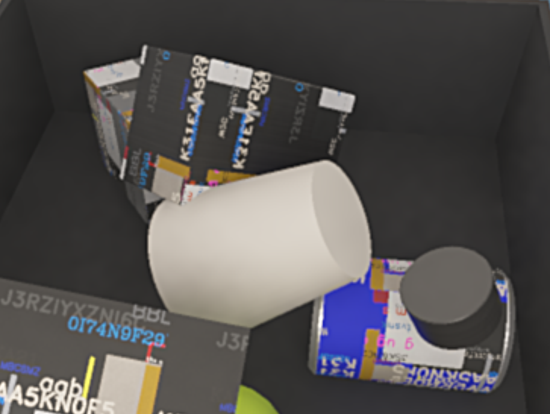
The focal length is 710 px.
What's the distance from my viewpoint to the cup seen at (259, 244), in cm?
35.7
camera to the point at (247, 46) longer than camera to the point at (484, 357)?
Yep
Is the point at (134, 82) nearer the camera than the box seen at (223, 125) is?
Nope
